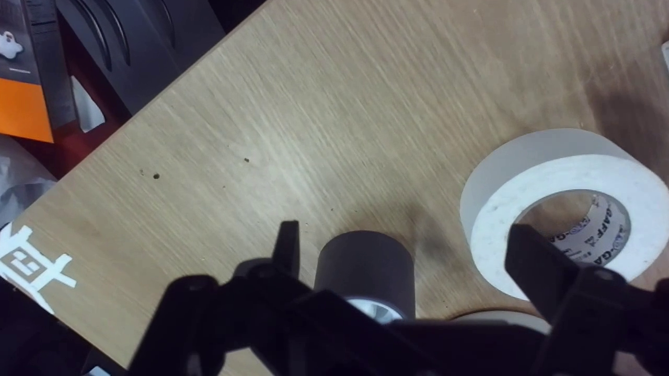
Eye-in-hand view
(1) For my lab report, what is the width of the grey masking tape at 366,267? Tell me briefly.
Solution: The grey masking tape at 366,267 has a width of 9.2 cm.
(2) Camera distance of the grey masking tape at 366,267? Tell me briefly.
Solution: The camera sees the grey masking tape at 366,267 at a depth of 33.2 cm.
